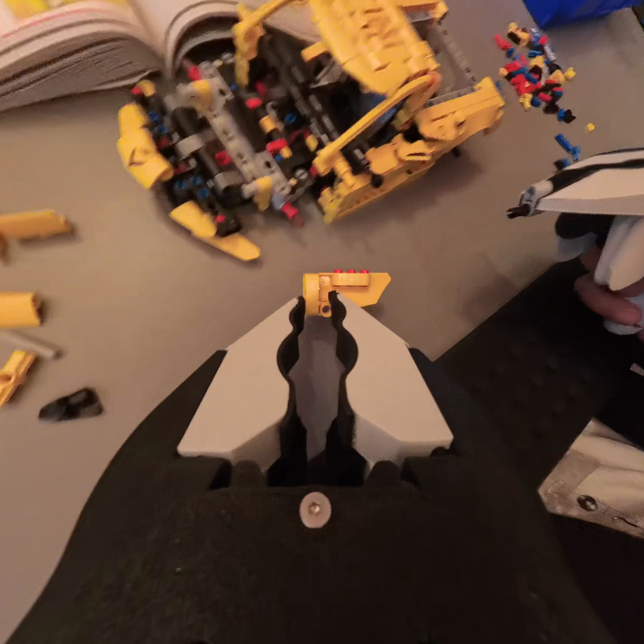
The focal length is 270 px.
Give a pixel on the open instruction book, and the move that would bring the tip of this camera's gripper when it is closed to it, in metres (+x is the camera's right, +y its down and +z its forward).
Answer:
(69,45), offset (-0.124, -0.121, -0.020)

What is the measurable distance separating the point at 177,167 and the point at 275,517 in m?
0.159

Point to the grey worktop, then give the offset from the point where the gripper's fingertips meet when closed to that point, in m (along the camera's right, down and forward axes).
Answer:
(104,278), offset (-0.115, -0.008, -0.010)

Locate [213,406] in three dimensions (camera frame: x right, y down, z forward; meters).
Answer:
(-0.030, 0.023, 0.074)

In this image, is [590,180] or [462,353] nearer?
[590,180]

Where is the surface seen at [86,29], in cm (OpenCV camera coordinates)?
(-11.6, -14.3, 13.3)

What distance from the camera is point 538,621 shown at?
3.8 centimetres

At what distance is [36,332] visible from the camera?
130mm

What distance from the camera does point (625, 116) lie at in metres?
0.359

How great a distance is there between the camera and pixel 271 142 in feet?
0.513

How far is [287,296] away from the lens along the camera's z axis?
0.567ft

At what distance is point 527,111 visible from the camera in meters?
0.290

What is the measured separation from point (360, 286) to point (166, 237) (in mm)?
116

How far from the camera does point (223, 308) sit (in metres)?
0.159

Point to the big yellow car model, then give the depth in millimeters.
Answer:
(313, 122), 150 millimeters

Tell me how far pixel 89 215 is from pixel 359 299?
0.155 meters

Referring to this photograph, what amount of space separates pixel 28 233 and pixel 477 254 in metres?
0.293

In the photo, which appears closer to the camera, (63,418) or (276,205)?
(63,418)

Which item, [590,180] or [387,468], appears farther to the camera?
[590,180]

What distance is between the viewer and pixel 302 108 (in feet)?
0.491
